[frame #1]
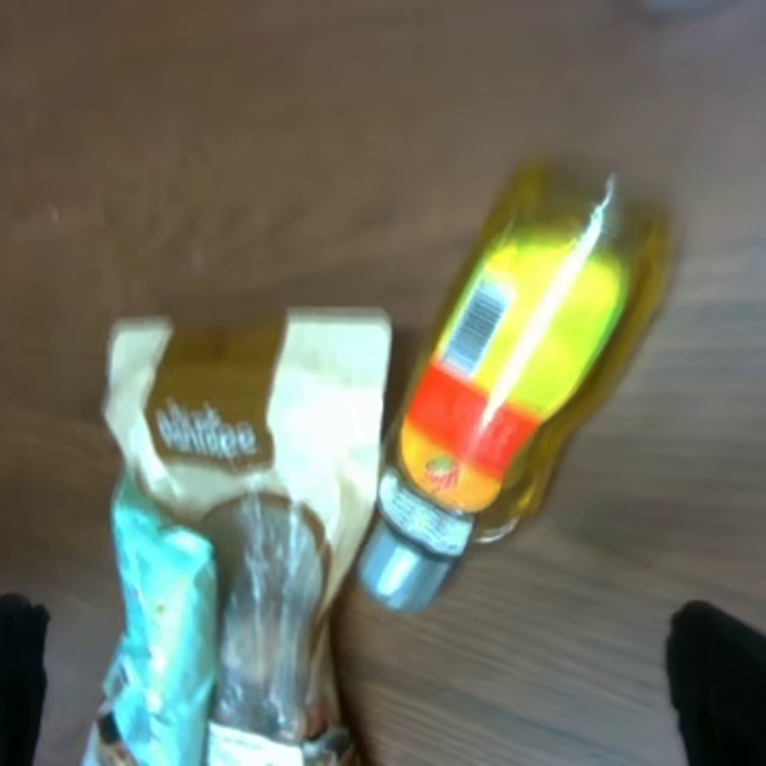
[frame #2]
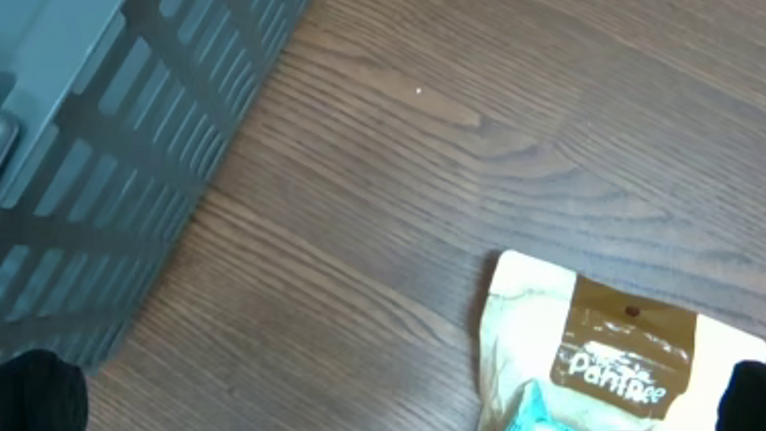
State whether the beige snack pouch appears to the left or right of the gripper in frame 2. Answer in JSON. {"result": "right"}
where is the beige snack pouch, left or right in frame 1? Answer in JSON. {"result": "left"}
